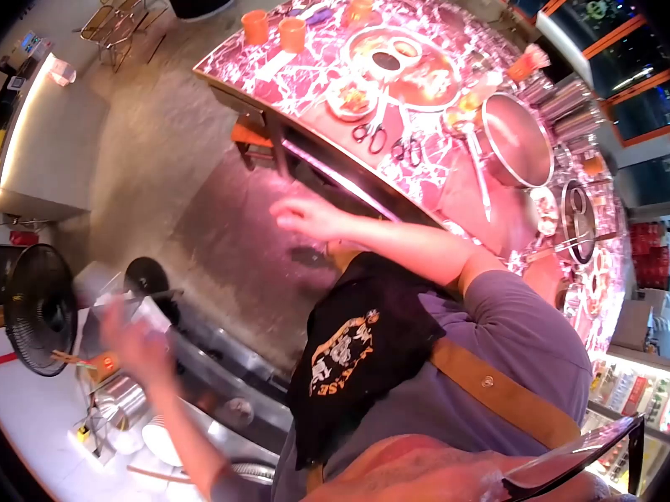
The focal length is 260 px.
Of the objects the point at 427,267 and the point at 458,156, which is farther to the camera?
the point at 458,156

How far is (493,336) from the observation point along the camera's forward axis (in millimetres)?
190

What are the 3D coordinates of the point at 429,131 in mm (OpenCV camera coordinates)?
(293, -373, 701)

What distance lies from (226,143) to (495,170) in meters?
1.45

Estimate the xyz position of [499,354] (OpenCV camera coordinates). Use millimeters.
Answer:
(140, 87, 172)

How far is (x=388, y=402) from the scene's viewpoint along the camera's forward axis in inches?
8.26

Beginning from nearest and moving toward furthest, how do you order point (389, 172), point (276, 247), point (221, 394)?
point (389, 172) < point (221, 394) < point (276, 247)

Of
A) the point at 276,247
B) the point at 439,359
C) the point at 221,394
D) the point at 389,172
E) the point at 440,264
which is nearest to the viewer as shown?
the point at 439,359

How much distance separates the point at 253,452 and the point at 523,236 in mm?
1201

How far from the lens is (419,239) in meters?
0.41

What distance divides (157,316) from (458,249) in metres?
1.18

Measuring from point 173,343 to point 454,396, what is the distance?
1.14 m

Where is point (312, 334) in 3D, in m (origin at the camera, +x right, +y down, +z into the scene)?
(-0.046, 0.173, 0.513)

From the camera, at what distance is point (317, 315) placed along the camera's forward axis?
0.56 meters

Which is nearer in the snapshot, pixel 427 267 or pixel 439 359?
pixel 439 359

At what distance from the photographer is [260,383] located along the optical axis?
1.27 meters

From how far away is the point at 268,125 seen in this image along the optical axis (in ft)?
2.61

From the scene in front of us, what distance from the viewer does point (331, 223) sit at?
1.406 ft

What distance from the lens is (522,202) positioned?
0.73 metres

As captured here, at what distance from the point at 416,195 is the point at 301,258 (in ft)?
2.89

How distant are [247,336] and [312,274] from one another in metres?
0.53

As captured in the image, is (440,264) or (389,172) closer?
(440,264)

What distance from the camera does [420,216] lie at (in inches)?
36.55
